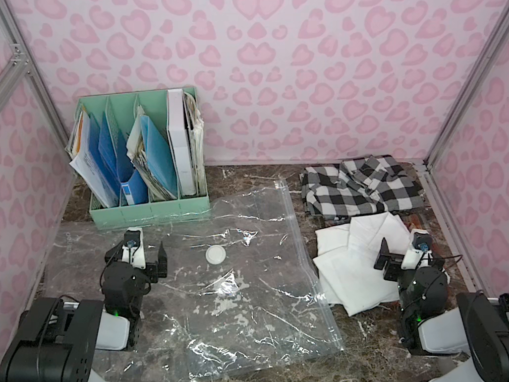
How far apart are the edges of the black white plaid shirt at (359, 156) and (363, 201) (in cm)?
16.8
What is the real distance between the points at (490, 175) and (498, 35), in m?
0.354
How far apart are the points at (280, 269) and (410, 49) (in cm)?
67.4
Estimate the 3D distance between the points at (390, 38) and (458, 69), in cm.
22.5
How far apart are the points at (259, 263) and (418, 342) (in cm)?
41.8
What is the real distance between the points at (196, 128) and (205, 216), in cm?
25.3
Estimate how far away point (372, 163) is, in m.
1.191
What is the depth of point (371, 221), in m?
0.998
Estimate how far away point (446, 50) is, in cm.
97.8
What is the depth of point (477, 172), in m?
1.056
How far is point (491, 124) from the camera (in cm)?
99.7
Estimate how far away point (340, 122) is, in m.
1.163
